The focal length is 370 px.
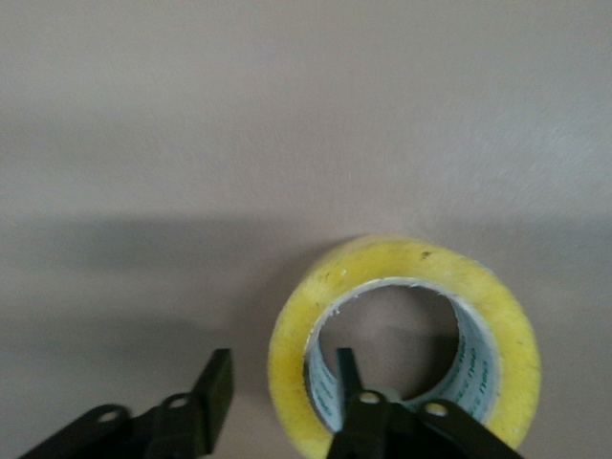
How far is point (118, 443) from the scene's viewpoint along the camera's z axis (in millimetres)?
102

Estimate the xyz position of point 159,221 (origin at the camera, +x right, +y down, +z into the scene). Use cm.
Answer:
(-8.3, -0.5, 20.5)

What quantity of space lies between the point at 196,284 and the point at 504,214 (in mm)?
167

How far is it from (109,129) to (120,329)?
0.373 ft

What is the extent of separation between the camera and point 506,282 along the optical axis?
0.615 feet

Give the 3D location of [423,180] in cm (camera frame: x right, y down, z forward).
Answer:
(5.9, -2.6, 18.9)

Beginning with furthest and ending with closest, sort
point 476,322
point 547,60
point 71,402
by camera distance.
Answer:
point 71,402 → point 547,60 → point 476,322

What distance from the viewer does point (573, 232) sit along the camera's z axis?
183 millimetres

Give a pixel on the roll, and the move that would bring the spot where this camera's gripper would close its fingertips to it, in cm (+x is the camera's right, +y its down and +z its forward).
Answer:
(283,359), offset (0.0, -0.6, -1.0)

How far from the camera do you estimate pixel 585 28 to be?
0.576 ft

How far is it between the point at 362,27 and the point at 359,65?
0.062 ft

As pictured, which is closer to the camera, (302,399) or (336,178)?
(302,399)

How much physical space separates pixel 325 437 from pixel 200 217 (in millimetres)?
125

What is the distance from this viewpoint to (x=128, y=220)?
207 millimetres

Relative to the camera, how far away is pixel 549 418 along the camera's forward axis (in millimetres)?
191

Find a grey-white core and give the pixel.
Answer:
(473,361)

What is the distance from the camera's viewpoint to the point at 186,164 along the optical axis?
201 mm

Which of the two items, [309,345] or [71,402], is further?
[71,402]

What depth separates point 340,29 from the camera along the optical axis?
0.614 ft
